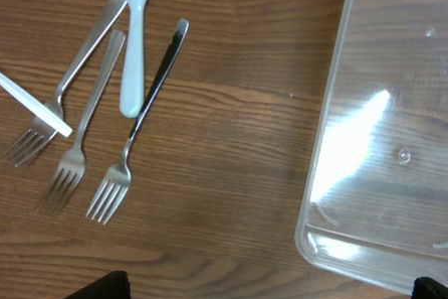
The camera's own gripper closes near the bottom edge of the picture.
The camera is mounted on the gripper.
claw alignment to the white plastic utensil at (132, 96): left: 13.0 centimetres; up: 0.3 centimetres
the metal fork at (116, 182) distance from fingertips: 25.2 centimetres
gripper approach distance the white plastic utensil at (132, 96): 23.0 centimetres
